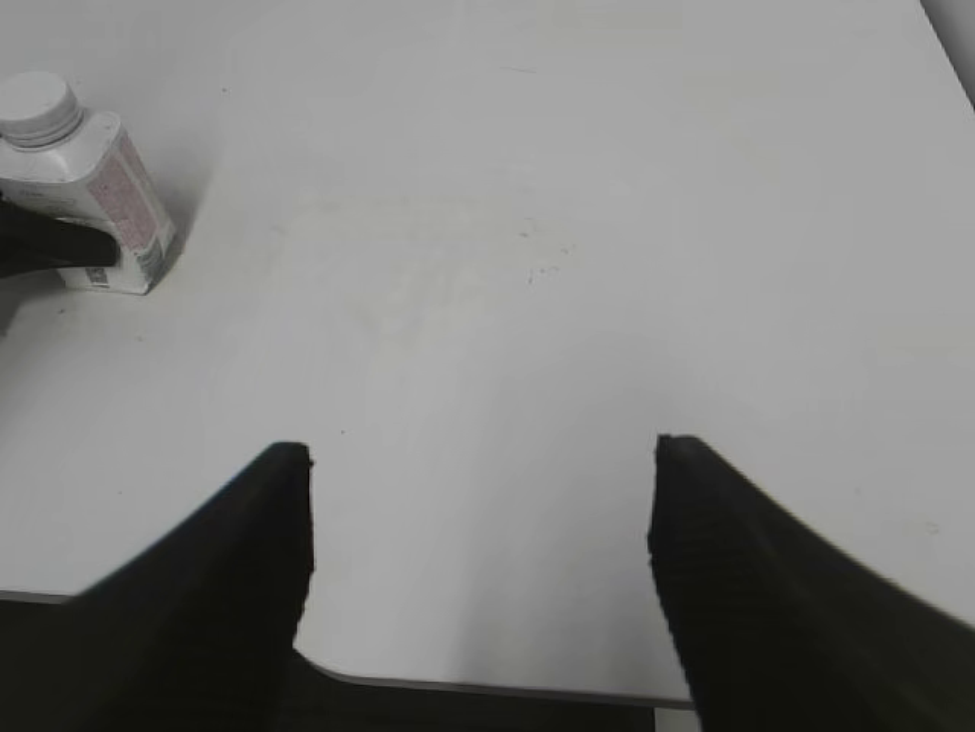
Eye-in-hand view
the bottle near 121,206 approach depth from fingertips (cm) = 30.4
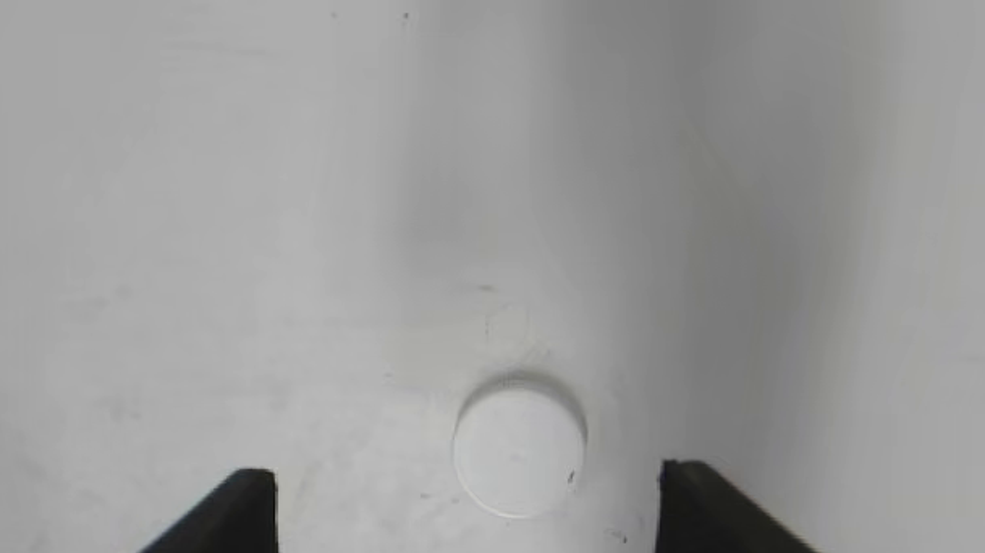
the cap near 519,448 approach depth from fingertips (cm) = 9.3
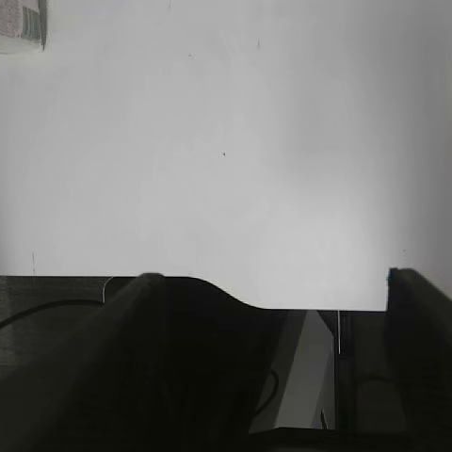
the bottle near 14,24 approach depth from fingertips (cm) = 23.5
